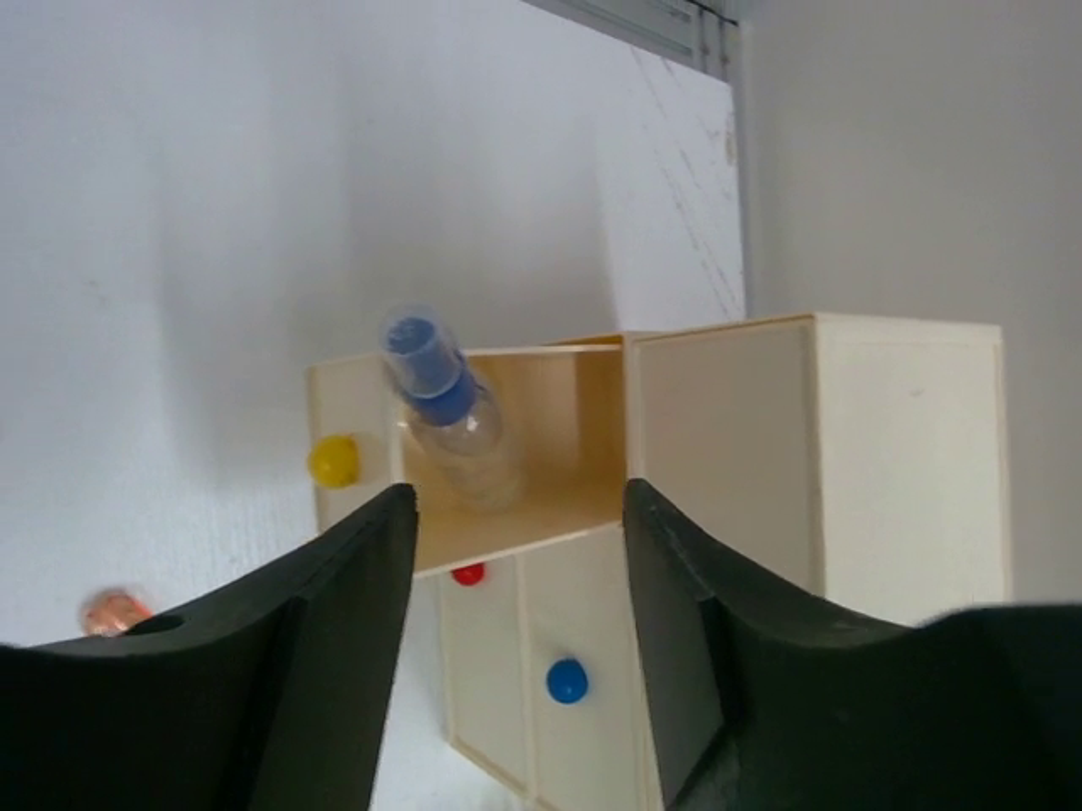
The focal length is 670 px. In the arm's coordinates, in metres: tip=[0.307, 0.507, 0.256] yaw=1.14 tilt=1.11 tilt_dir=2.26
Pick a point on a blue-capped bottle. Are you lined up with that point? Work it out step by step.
Blue-capped bottle: pixel (442, 406)
Where the gripper would land if it went straight down: (325, 484)
Offset right in the picture ≈ 0.017 m
Offset up in the picture ≈ 0.024 m
Picture right, in the arm's axes = (cos(yaw), sin(yaw)) = (cos(1.14), sin(1.14)) = (0.418, 0.909)
Picture up, in the arm's axes = (-sin(yaw), cos(yaw)) = (-0.909, 0.418)
Move = offset right × picture right + offset up × picture up = 0.017 × (0.418, 0.909) + 0.024 × (-0.909, 0.418) = (-0.015, 0.025) m
Goal = tip + move = (0.307, 0.507) + (-0.015, 0.025) = (0.292, 0.532) m
Distance to move = √((-0.015)² + 0.025²) = 0.029 m
Lined up (within 0.02 m)? 0.029 ≥ 0.02, so no
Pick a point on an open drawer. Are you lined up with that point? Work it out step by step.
Open drawer: pixel (567, 421)
Where the gripper would land if it went straight down: (325, 484)
Offset right in the picture ≈ 0.135 m
Offset up in the picture ≈ 0.026 m
Picture right, in the arm's axes = (cos(yaw), sin(yaw)) = (cos(1.14), sin(1.14)) = (0.418, 0.909)
Picture up, in the arm's axes = (-sin(yaw), cos(yaw)) = (-0.909, 0.418)
Move = offset right × picture right + offset up × picture up = 0.135 × (0.418, 0.909) + 0.026 × (-0.909, 0.418) = (0.033, 0.134) m
Goal = tip + move = (0.307, 0.507) + (0.033, 0.134) = (0.340, 0.641) m
Distance to move = √(0.033² + 0.134²) = 0.138 m
Lined up (within 0.02 m)? 0.138 ≥ 0.02, so no
